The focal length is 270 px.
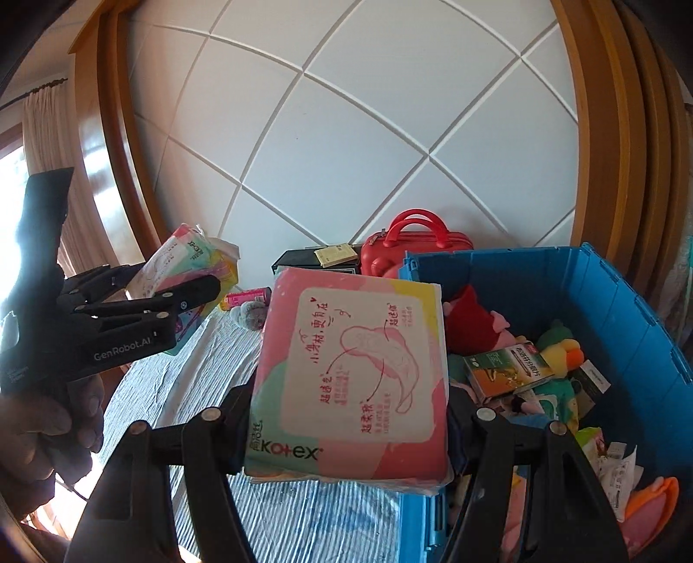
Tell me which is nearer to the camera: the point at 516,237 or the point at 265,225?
the point at 516,237

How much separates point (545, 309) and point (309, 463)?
1.941 ft

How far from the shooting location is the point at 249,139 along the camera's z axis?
27.37 inches

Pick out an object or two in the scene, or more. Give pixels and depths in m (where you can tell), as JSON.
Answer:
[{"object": "black box", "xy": [303, 260], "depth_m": 0.788}, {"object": "curtain", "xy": [41, 130]}, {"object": "yellow note", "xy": [336, 253], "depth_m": 0.760}, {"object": "blue container", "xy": [606, 303]}, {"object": "red handled case", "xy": [416, 247]}, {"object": "white diamond-grooved wall panel", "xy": [347, 130], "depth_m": 0.628}]

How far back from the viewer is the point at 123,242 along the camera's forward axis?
90.4cm

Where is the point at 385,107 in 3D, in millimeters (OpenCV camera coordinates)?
(103, -483, 566)

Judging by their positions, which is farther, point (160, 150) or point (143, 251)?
point (143, 251)

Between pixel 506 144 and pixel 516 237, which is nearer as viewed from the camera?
pixel 506 144

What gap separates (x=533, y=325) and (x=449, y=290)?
0.23 metres

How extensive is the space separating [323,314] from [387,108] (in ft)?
2.25

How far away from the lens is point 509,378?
0.33 meters

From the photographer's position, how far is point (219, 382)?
67.3 centimetres

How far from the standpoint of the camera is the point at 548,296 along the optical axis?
0.45 meters

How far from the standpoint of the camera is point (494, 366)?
350 mm

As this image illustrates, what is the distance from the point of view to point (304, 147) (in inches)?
26.91

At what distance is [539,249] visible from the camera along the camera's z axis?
40.9 centimetres

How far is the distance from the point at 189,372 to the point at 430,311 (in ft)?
2.77

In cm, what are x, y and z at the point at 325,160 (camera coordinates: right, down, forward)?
(-6.0, -37.8, 69.4)
